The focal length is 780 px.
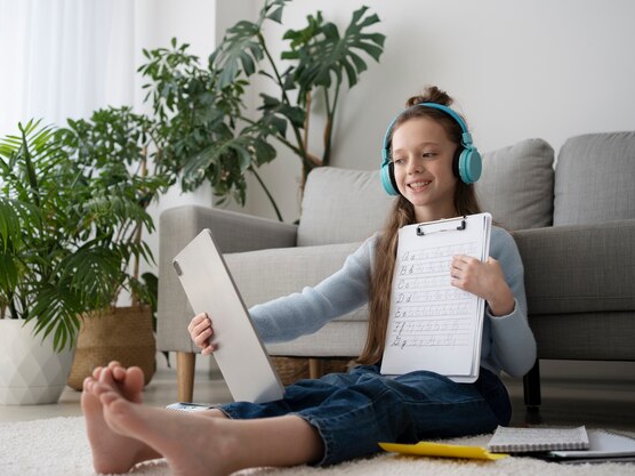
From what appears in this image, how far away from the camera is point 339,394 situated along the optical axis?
1096 millimetres

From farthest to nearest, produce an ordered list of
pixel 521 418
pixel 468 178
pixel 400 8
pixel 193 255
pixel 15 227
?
pixel 400 8 → pixel 15 227 → pixel 521 418 → pixel 468 178 → pixel 193 255

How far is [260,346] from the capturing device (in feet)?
3.61

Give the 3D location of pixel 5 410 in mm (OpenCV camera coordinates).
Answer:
(-909, 502, 2286)

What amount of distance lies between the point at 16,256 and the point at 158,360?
1.55 m

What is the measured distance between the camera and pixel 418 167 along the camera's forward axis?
154 cm

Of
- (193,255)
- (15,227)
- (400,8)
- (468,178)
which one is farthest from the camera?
(400,8)

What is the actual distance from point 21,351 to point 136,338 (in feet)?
1.94

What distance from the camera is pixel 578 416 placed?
6.50ft

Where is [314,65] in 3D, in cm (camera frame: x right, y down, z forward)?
(-1, -71, 321)

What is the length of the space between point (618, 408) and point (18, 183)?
193cm

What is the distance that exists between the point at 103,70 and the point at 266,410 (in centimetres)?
282

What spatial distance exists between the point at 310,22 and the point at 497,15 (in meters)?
0.78

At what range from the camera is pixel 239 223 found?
8.29ft

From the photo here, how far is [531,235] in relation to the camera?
1.75 metres

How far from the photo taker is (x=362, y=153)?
11.2ft

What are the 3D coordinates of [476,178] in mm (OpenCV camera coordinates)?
(314, -117, 1541)

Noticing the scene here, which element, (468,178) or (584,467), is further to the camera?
(468,178)

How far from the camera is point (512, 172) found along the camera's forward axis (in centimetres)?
244

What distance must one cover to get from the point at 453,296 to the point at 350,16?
2.33 m

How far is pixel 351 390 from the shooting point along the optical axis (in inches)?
43.4

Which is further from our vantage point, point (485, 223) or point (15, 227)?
point (15, 227)

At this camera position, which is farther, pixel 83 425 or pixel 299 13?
pixel 299 13
